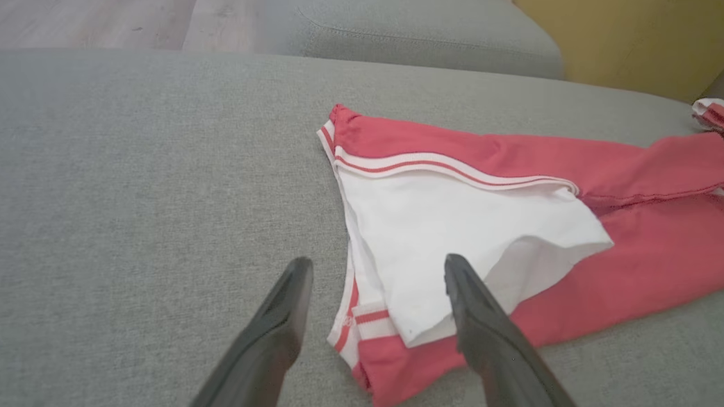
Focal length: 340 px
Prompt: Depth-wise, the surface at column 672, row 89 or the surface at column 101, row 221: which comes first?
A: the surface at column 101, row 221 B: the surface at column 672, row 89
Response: A

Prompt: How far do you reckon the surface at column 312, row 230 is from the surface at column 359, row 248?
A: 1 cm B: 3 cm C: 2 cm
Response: B

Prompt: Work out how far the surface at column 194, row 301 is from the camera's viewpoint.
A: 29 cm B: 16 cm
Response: B

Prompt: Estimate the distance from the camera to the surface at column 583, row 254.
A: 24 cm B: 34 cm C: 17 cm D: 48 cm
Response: C

